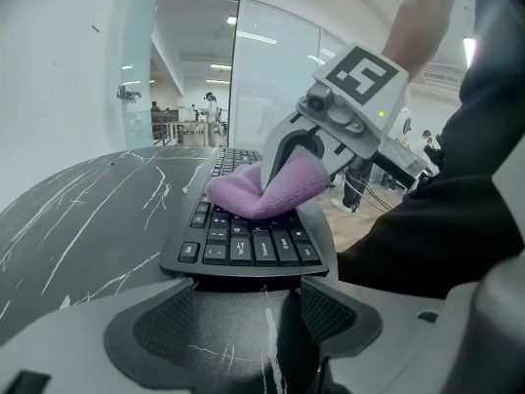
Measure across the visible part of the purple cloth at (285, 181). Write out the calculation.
True size ≈ 10.7 cm
Edge pixels: (217, 205), (324, 168)
Size in the image = sqrt((324 - 217)^2 + (205 - 168)^2) = 113 px
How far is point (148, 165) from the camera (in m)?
0.335
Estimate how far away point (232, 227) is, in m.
0.134
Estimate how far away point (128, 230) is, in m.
0.141
